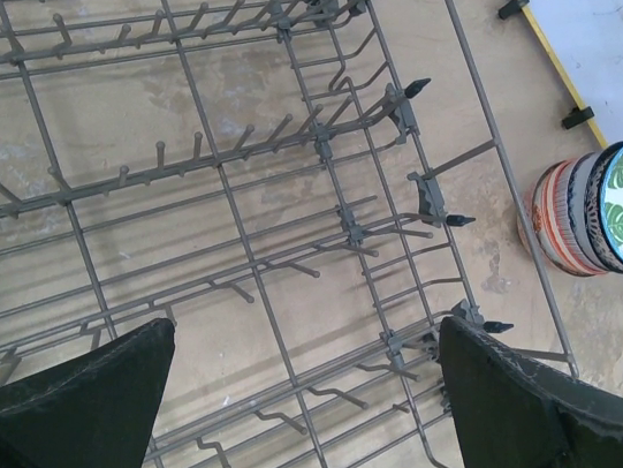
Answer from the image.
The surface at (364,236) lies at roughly 37cm from the camera.
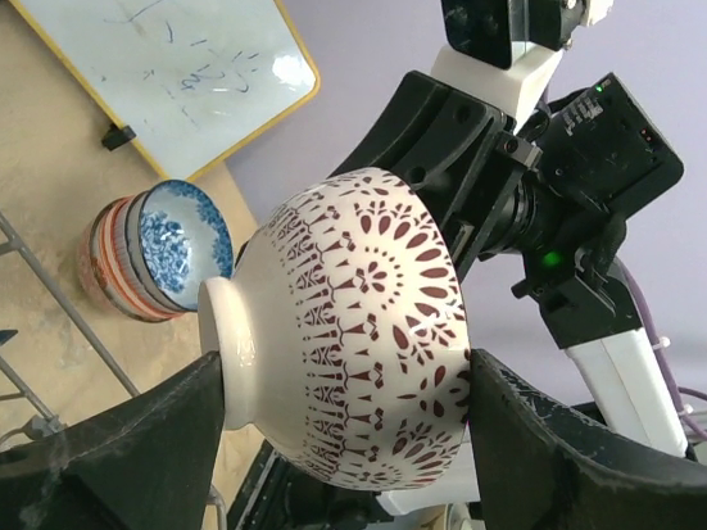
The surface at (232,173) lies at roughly 77cm from the camera.
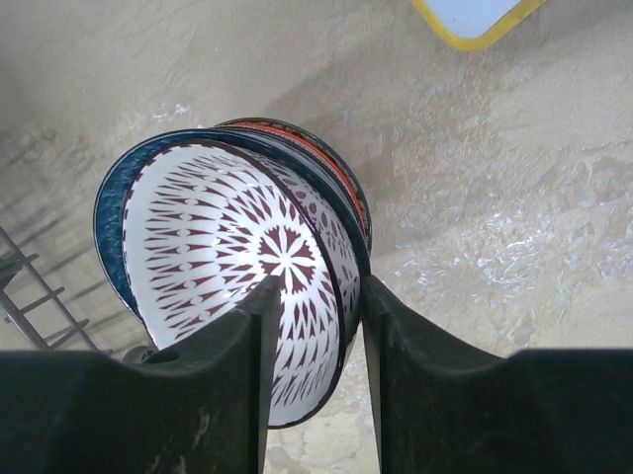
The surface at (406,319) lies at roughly 10cm from the camera.
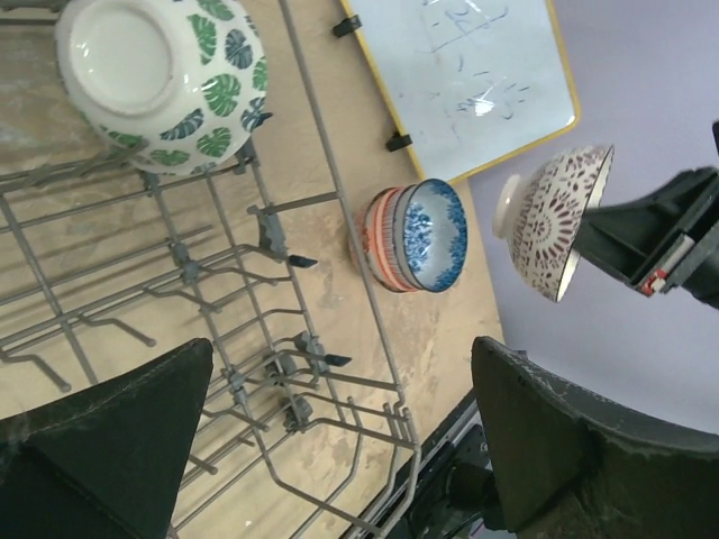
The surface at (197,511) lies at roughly 34cm from the camera.
